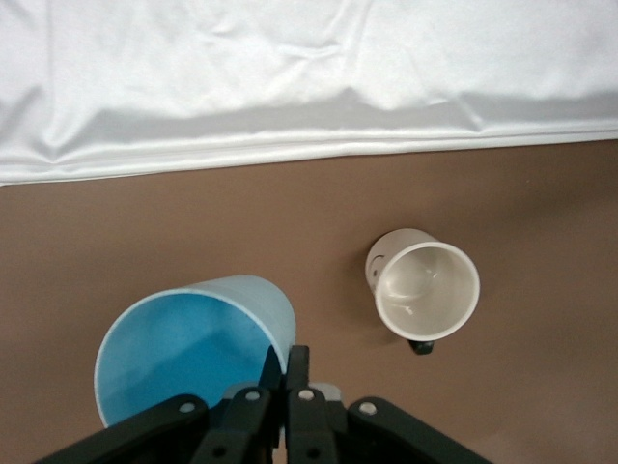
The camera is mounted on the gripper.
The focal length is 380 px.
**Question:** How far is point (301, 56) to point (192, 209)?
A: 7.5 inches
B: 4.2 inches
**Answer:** A

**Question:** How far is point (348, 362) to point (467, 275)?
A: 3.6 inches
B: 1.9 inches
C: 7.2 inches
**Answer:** C

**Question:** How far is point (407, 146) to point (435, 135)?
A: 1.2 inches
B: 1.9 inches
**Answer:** A

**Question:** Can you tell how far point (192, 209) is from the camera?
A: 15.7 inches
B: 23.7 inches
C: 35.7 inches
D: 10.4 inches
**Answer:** A

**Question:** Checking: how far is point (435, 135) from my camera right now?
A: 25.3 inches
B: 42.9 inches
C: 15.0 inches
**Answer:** C

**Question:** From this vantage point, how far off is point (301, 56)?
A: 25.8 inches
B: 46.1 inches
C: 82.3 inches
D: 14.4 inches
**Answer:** D

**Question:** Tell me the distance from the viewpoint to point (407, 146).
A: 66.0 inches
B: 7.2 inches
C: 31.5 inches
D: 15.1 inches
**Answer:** D

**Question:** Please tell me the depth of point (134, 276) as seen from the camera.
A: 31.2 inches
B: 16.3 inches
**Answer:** B

